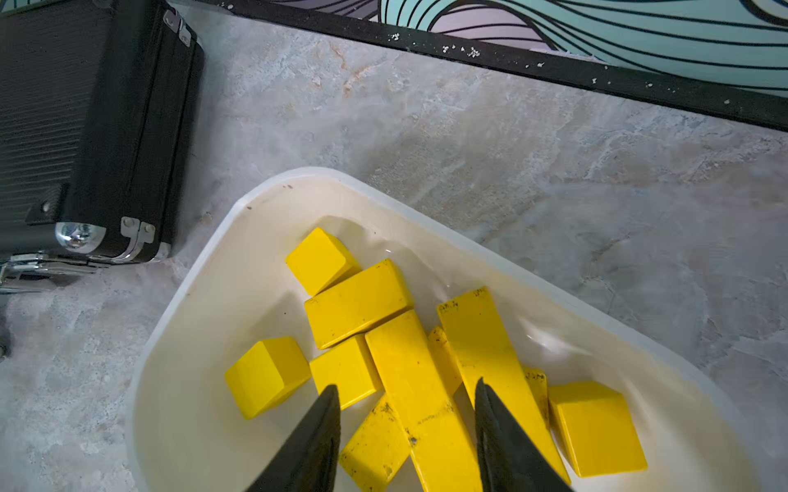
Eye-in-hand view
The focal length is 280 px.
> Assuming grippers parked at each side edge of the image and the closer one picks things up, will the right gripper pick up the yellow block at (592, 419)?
yes
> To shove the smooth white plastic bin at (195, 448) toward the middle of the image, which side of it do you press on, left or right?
left
